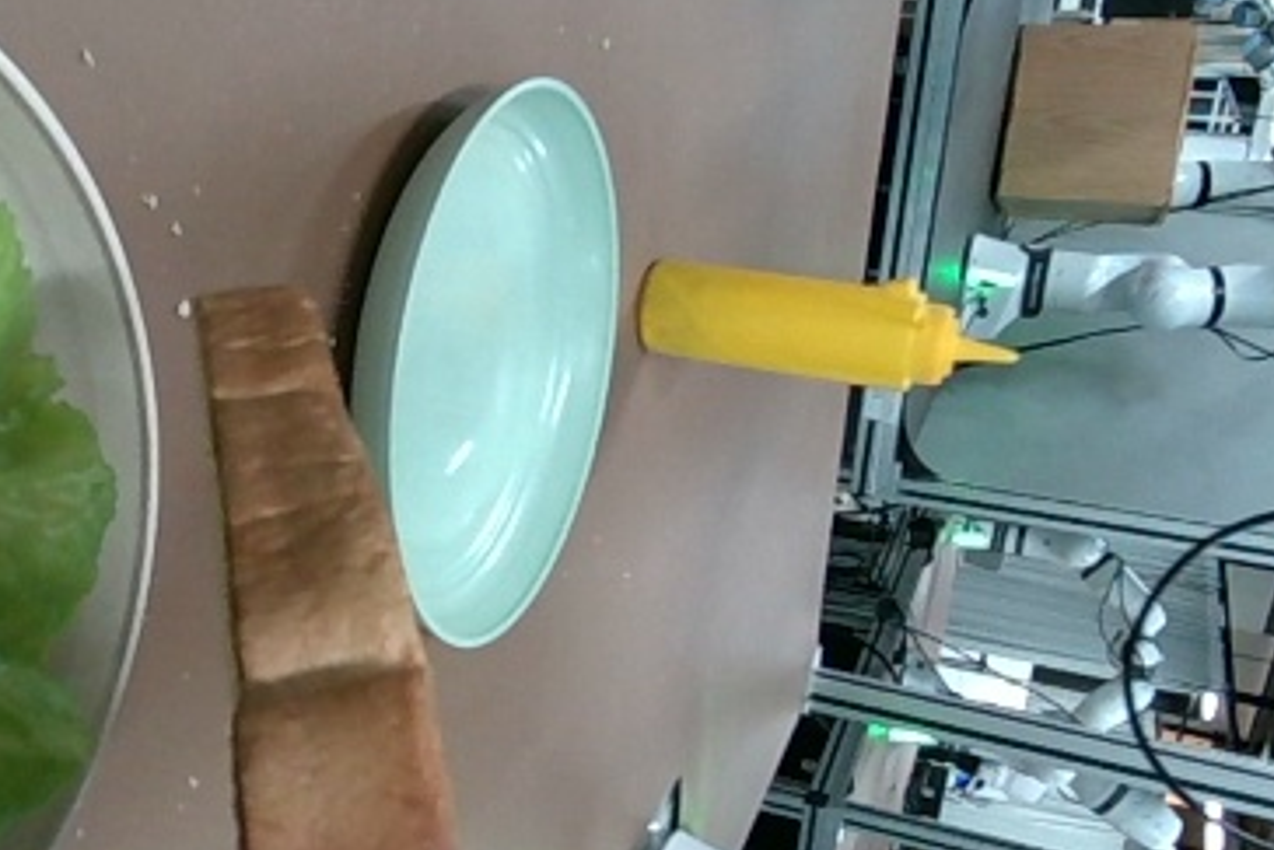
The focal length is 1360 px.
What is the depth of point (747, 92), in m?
0.811
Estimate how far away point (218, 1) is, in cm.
33.0
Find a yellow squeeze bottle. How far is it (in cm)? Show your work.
Position in the image: (740, 316)
Endpoints: (823, 378), (832, 281)
Size in pixels = sqrt((832 - 823)^2 + (378 - 281)^2) = 97 px
Physical size ≈ 4.8 cm
Depth = focal length * physical size / size in pixels = 1360 * 4.8 / 97 = 67.3 cm
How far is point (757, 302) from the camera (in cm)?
67.4
